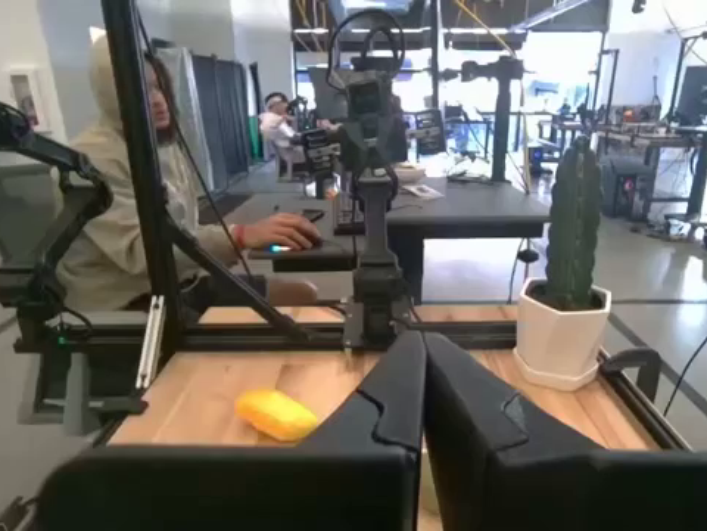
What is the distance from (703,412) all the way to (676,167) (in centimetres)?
312.2

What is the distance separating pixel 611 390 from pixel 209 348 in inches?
26.16

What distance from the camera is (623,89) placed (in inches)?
174.79

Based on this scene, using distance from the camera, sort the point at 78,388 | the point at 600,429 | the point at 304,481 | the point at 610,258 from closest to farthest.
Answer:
the point at 304,481 < the point at 600,429 < the point at 78,388 < the point at 610,258

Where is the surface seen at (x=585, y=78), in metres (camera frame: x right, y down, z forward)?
(2.266, -1.817, 4.495)

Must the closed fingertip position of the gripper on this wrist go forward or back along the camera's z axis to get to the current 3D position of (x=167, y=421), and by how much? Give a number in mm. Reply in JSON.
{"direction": "forward", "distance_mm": 569}

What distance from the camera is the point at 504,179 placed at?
60.63 inches

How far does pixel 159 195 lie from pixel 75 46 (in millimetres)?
5131

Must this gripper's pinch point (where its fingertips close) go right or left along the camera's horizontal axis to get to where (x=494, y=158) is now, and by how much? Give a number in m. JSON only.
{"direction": "right", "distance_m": 0.442}

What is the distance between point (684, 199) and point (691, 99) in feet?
2.803

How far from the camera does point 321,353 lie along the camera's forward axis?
0.831 metres

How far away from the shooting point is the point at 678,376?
2108 mm

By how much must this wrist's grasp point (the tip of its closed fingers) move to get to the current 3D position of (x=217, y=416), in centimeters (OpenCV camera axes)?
(-20.8, 19.4, 57.4)

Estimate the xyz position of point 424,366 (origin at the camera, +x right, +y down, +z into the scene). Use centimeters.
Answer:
(1.3, 1.8, 8.5)

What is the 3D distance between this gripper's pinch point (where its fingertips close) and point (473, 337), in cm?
76.6

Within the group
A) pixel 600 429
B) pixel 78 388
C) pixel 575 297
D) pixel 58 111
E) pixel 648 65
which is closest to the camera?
pixel 600 429

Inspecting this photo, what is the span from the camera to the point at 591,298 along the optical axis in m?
0.698

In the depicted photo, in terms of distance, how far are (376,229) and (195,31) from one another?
5.332m

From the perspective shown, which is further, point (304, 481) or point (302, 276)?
point (302, 276)

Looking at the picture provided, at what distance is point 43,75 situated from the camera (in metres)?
4.617

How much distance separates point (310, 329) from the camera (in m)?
0.862

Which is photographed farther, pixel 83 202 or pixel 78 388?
pixel 83 202

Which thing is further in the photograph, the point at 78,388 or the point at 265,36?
the point at 265,36

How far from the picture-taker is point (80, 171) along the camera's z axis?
847mm

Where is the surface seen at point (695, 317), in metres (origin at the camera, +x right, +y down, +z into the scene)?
(1.988, 0.304, 2.621)

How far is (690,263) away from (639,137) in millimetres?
1369

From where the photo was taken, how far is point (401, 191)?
55.80 inches
